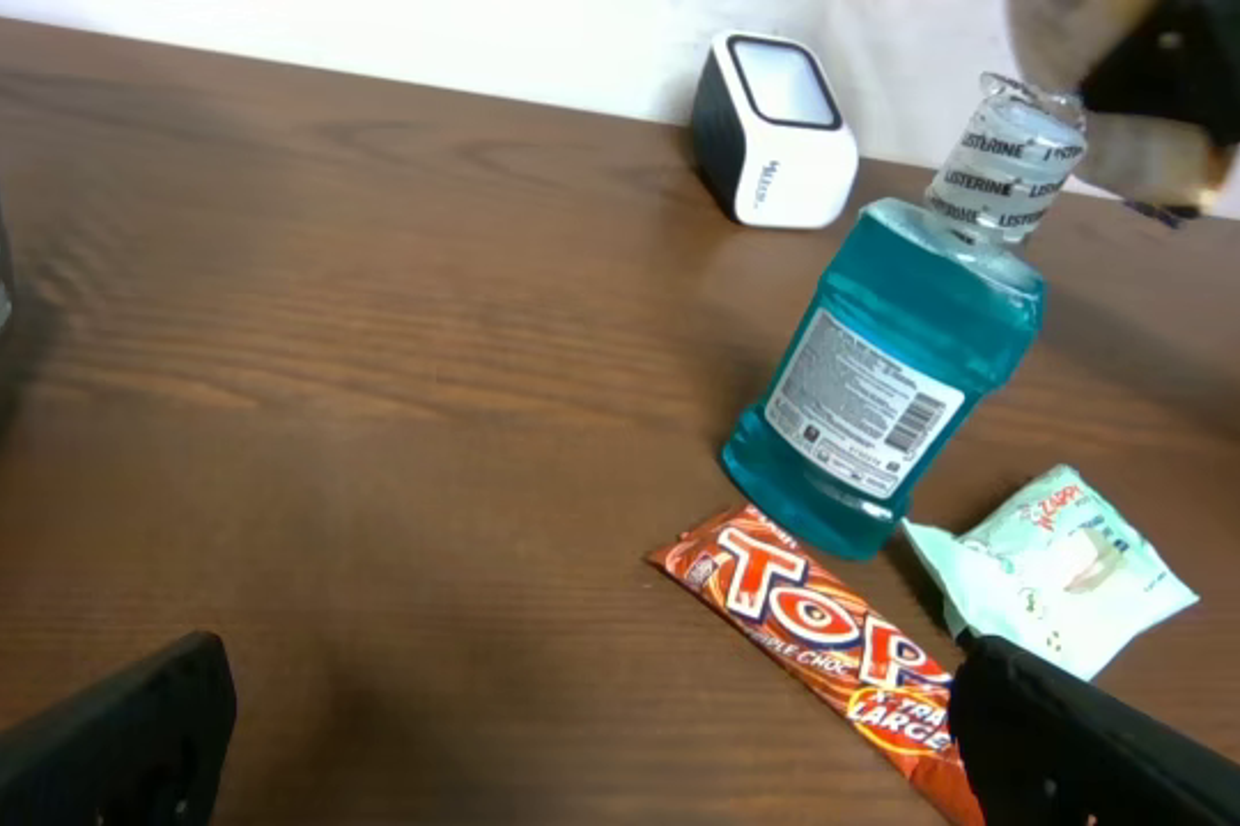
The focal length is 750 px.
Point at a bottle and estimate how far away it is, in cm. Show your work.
Location: (921, 320)
Endpoints: (838, 255), (1017, 367)
Size in pixels = √((1017 − 838)² + (367 − 255)²) = 211 px
Real size ≈ 6.7 cm
Distance from the camera = focal length × real size ÷ size in pixels = 750 × 6.7 ÷ 211 = 23.8 cm
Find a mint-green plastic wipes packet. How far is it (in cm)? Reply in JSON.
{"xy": [1055, 577], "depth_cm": 29.1}
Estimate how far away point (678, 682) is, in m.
0.252
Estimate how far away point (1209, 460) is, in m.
0.424
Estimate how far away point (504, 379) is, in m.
0.341
